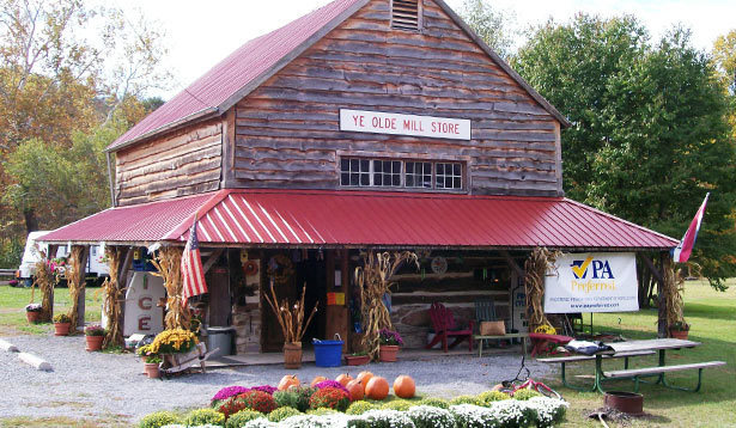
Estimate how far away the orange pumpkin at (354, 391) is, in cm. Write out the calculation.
Edges: (355, 379), (355, 400)
Actual span ≈ 27.5 cm
Span in pixels = 400 - 379 = 21 px
Focal length ≈ 780 px
Distance from the camera = focal length * actual span / span in pixels = 780 * 27.5 / 21 = 1021.4 cm
